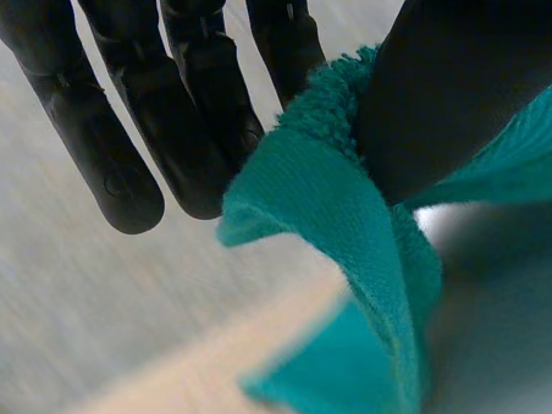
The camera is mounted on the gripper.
Q: From the camera's point of view, is the point at (174, 366) or the point at (183, 321) farther away?
(A) the point at (183, 321)
(B) the point at (174, 366)
A: A
Q: Figure out whether the point at (69, 302) or the point at (269, 368) is nearer the camera.
(A) the point at (69, 302)
(B) the point at (269, 368)
A: B
Q: please estimate depth for the point at (197, 407)
(A) 17.6 cm
(B) 32.4 cm
A: B
Q: From this vantage point, how far off is the point at (193, 255)?
(A) 120.3 cm
(B) 61.4 cm
A: B
Q: Depth of the point at (92, 380) from the viewer?
(A) 59.1 cm
(B) 28.3 cm
A: A
